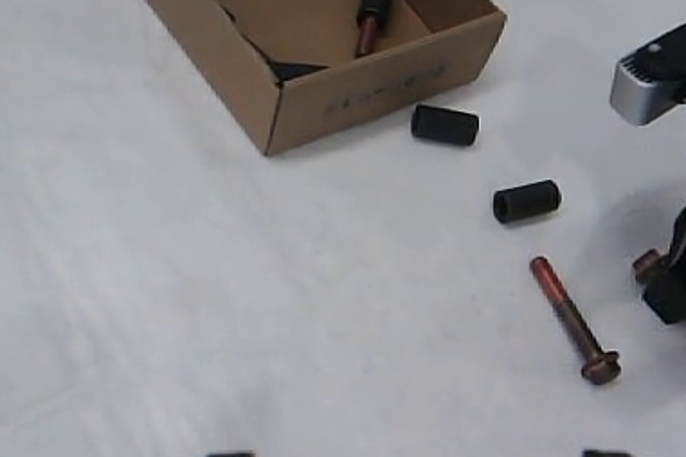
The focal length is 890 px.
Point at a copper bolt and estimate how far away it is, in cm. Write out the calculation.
Location: (600, 364)
Edge pixels: (555, 272), (609, 382)
Apparent size = sqrt((609 - 555)**2 + (382 - 272)**2) = 123 px
True size ~ 6.2 cm
Depth = focal length * true size / apparent size = 890 * 6.2 / 123 = 44.9 cm
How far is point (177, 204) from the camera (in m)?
0.42
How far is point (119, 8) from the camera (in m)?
0.47
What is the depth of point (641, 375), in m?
0.44
